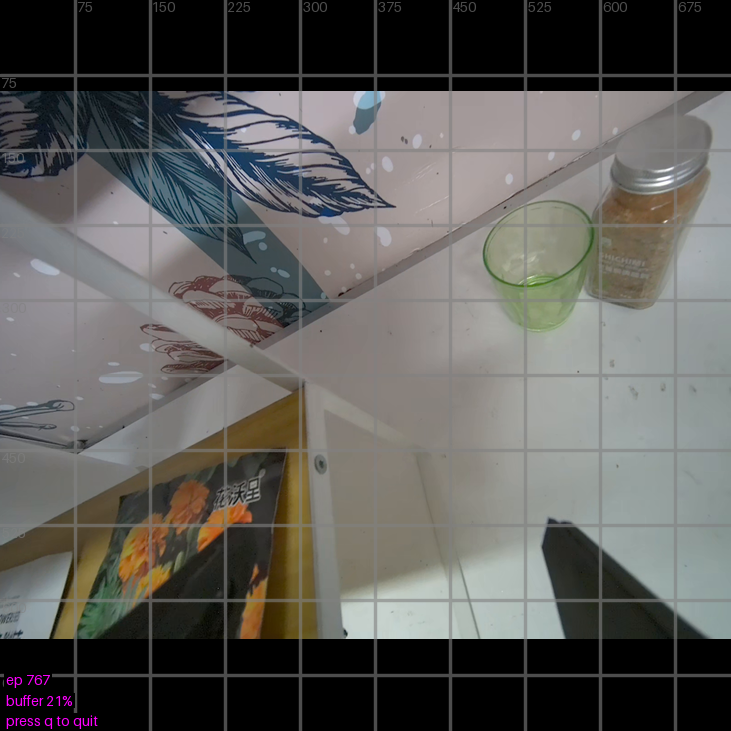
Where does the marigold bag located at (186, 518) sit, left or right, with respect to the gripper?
left
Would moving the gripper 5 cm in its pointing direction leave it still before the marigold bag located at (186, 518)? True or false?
False
